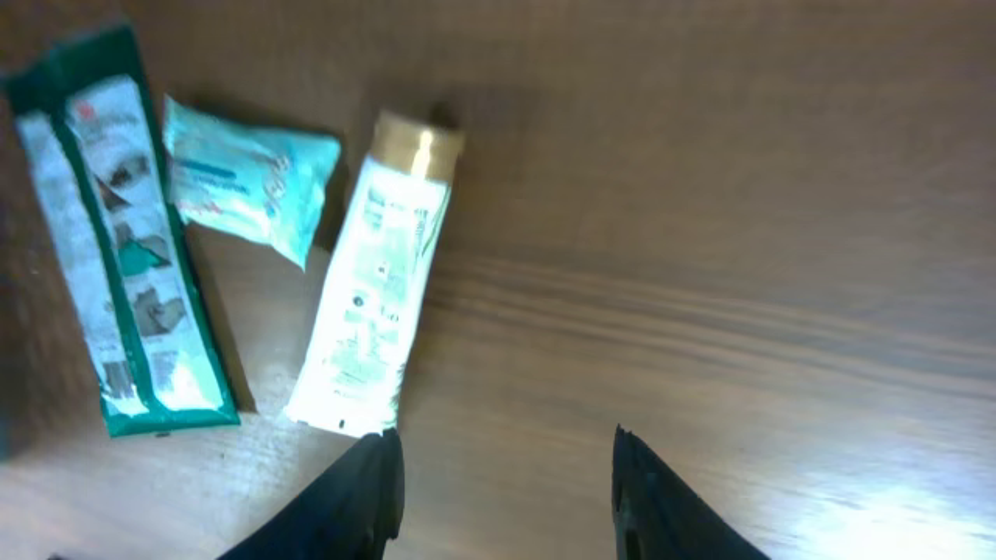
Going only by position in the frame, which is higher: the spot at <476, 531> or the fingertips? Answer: the fingertips
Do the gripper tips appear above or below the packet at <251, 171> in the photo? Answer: below
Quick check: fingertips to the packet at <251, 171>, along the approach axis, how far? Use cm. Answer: ~23.7 centimetres
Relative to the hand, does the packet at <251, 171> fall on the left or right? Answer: left
